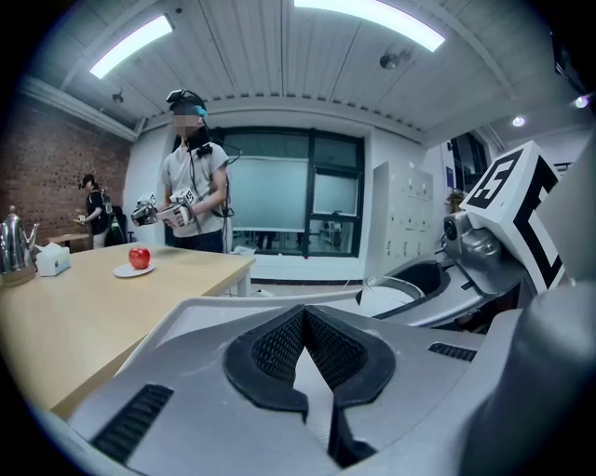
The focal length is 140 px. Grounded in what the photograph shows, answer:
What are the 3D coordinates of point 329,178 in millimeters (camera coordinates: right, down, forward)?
(444, -1012, 2314)

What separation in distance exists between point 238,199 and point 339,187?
5.684ft

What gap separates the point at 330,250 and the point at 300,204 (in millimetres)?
967

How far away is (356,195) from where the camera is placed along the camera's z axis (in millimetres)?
2383

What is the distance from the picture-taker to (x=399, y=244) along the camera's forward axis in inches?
66.71

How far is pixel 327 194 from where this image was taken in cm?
234.2

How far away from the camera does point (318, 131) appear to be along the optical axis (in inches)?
84.99

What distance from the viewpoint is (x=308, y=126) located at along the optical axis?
2.076m

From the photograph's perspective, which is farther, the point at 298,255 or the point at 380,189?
the point at 298,255

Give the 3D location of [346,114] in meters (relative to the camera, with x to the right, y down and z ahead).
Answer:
(0.693, -1.951, 1.787)

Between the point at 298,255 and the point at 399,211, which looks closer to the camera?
the point at 399,211

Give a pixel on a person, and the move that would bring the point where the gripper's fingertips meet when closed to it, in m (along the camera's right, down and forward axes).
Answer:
(196,186), offset (-0.643, -0.350, 0.581)

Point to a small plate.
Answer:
(125, 271)

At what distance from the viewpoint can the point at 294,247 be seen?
239.3 cm

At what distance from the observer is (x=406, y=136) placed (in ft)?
6.309

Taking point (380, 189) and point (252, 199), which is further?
point (252, 199)

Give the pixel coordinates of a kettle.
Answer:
(10, 246)

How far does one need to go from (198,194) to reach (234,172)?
69.59 inches

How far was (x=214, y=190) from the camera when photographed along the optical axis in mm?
746

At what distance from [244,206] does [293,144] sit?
54.55 inches
